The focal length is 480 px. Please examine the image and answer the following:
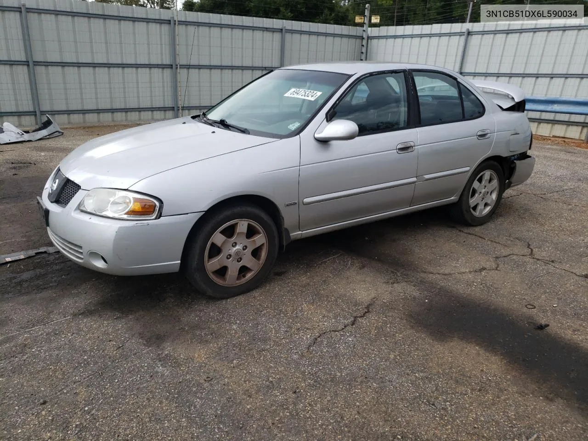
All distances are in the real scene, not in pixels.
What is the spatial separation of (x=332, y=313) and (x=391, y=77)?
226 cm

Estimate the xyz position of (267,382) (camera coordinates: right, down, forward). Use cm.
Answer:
(-15, 90, 268)

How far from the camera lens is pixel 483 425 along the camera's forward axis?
2412mm

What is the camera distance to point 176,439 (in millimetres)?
2273

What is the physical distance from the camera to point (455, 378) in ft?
9.05

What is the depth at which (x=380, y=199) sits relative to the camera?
4238 millimetres

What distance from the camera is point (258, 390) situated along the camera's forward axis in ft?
8.60

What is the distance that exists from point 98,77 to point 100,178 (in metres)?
9.04

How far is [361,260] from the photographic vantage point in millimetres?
4312

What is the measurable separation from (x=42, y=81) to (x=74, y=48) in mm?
1025

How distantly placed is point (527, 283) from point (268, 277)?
2.12 m

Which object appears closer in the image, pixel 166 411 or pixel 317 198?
pixel 166 411

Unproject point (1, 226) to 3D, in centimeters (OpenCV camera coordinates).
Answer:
(-290, 6, 478)

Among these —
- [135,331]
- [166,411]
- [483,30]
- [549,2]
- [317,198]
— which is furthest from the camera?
[549,2]

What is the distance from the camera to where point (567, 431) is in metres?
2.39

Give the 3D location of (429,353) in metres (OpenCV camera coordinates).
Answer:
(0.83, 0.82, 2.98)

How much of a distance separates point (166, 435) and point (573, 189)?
6.71m

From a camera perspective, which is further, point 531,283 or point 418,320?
point 531,283

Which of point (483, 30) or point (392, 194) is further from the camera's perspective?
point (483, 30)

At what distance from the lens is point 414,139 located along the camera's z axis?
14.1 ft

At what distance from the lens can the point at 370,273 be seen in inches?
160

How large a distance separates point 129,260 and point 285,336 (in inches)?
44.0

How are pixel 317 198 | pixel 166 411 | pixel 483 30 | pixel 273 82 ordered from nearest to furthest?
pixel 166 411, pixel 317 198, pixel 273 82, pixel 483 30
